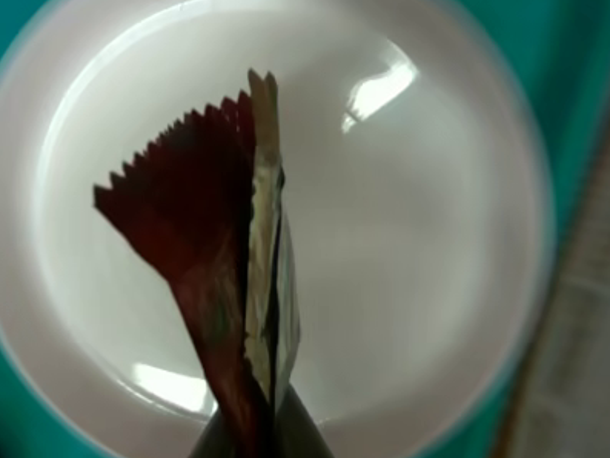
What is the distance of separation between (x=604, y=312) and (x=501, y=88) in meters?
0.08

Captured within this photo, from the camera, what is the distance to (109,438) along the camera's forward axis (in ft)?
0.54

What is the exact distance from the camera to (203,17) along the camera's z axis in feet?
0.46

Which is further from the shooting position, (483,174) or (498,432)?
(498,432)

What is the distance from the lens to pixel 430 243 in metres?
0.16

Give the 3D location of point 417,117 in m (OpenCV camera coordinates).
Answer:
(0.032, -0.032, 0.148)

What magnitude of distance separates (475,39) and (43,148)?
0.13m

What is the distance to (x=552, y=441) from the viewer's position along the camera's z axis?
173mm

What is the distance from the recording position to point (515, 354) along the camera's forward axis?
16.6 centimetres

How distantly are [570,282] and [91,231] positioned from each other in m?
0.15

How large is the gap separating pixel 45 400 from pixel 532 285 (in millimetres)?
161

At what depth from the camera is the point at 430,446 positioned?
0.17m

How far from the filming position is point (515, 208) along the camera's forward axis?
15.3 cm

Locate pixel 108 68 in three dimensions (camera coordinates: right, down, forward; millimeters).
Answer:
(-58, -48, 143)

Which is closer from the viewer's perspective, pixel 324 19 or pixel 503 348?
pixel 324 19

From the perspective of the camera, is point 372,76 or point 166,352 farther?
point 166,352

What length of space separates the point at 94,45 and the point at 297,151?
0.07 meters

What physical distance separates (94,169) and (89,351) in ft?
0.20

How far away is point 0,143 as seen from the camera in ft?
0.46

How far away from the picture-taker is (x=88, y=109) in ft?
0.47

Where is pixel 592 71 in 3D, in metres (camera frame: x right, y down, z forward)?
(0.082, -0.045, 0.149)
